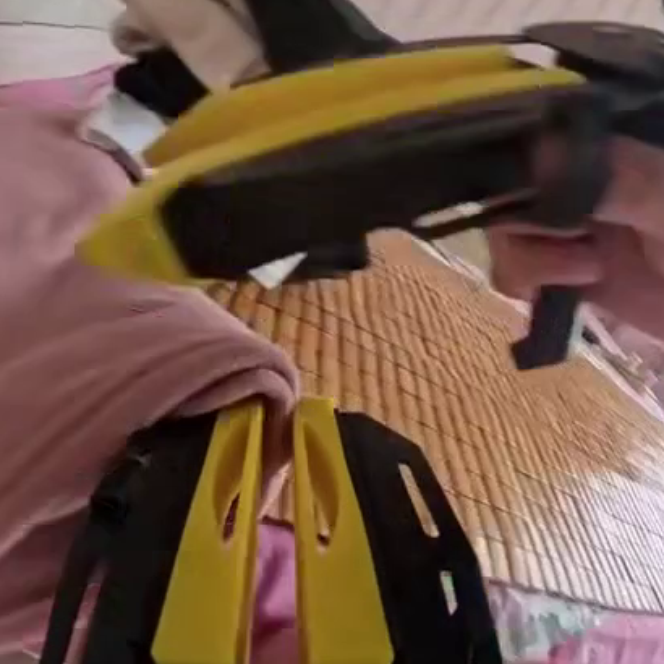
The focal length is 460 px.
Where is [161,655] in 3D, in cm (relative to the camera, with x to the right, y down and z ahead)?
(-2.5, 4.7, 5.3)

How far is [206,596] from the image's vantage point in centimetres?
6.3

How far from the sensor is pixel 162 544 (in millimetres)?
71

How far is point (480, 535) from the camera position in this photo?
1.173 ft

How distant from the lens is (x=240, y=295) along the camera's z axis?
1.451 feet

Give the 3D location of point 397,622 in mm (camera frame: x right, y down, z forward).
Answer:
(11, 46, 63)

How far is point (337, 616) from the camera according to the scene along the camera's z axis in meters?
0.063

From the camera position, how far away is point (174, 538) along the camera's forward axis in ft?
0.237

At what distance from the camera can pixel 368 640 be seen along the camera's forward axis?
0.196 feet

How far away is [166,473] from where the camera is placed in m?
0.086

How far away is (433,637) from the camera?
6.1cm
